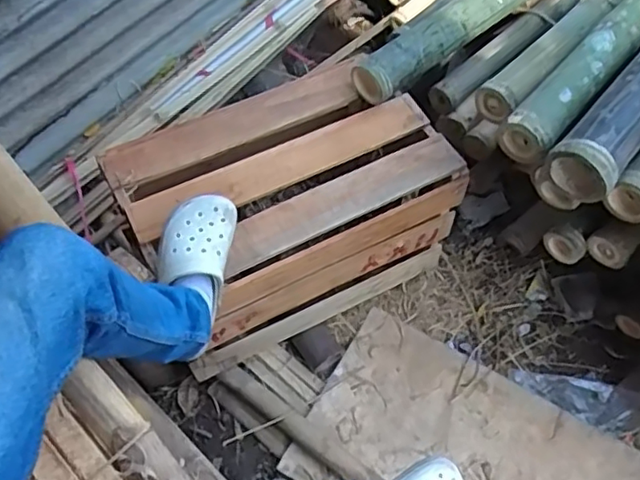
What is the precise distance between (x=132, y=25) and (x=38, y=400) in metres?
1.188

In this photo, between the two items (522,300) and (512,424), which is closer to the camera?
(512,424)

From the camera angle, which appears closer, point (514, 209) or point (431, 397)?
point (431, 397)

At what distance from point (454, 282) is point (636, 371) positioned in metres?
0.418

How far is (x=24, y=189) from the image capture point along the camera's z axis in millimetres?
734

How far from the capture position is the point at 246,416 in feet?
4.101

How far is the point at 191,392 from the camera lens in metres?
1.278

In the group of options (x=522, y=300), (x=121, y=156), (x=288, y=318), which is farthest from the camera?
(x=522, y=300)

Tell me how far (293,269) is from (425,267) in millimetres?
377

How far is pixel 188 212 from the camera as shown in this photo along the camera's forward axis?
3.060 feet

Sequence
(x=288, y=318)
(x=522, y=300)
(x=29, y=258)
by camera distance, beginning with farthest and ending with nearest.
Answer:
(x=522, y=300)
(x=288, y=318)
(x=29, y=258)

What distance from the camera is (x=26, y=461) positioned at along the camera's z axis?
0.462 m

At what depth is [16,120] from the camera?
1.393 metres

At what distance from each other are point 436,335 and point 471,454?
25.2cm

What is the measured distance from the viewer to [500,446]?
4.043 ft

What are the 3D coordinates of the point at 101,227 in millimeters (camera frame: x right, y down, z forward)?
(-522, -30, 1468)

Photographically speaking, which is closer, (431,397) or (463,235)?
(431,397)

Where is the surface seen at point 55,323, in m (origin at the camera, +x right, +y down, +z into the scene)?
(-0.212, 0.067, 0.493)

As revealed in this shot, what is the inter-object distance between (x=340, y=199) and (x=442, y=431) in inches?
21.03

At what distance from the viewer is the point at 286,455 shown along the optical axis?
1.220m

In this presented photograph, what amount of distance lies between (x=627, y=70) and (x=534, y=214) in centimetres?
59.1

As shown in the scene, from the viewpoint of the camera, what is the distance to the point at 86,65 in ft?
4.729

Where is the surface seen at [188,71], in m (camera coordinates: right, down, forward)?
(-0.329, -0.420, 1.532)
